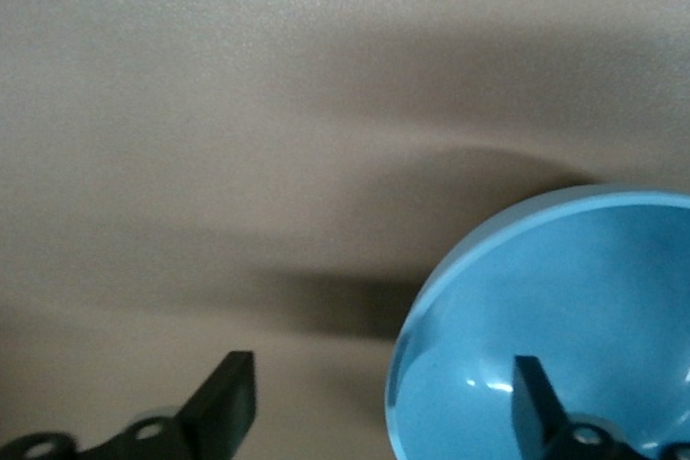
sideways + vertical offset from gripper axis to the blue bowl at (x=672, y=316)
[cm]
Right by 10.5 cm and up by 1.6 cm

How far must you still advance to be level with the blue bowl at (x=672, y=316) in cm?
2.4 cm

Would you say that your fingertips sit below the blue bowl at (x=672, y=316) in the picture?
Yes

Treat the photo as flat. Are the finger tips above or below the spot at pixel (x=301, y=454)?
Above

